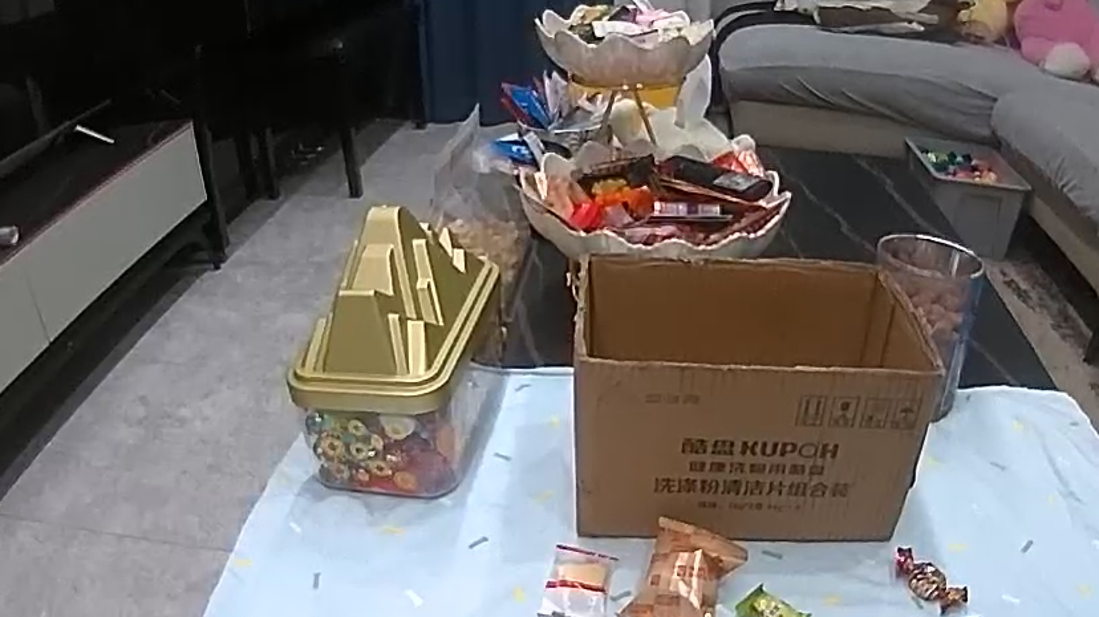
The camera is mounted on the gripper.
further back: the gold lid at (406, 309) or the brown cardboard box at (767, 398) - The gold lid
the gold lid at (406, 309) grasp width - 106 mm
